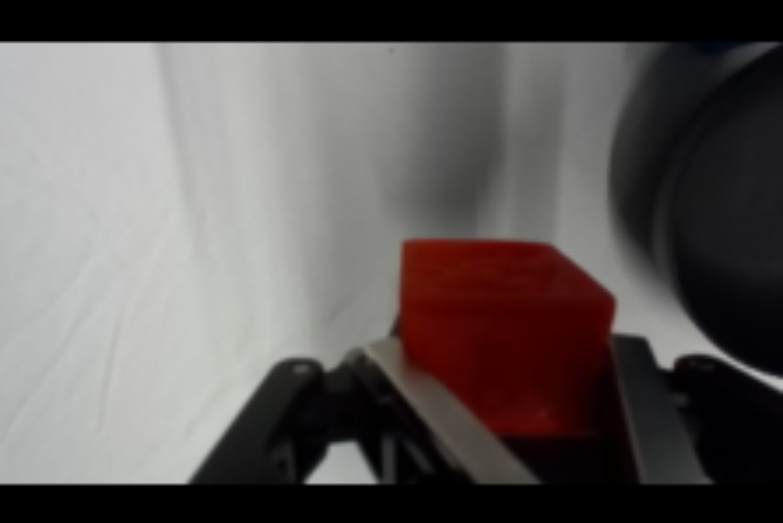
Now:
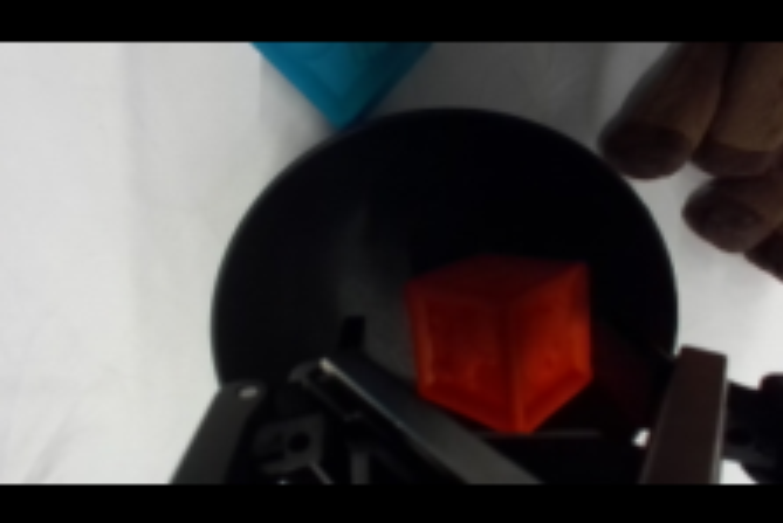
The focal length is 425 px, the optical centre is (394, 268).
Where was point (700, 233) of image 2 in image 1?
out of view
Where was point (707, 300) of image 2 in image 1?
out of view
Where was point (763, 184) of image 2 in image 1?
out of view
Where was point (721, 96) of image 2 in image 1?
out of view
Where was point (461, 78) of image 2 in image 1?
out of view
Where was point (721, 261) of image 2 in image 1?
out of view
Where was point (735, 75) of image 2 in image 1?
out of view
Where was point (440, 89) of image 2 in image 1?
out of view
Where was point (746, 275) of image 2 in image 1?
out of view
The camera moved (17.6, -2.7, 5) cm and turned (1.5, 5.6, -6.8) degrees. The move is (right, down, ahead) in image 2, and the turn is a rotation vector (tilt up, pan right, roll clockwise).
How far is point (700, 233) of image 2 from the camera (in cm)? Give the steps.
Match in image 1: out of view, so can't triangulate
Depth by eye ≈ 20.5 cm
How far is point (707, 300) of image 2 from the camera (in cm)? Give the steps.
Match in image 1: out of view, so can't triangulate
Depth by eye ≈ 22.2 cm
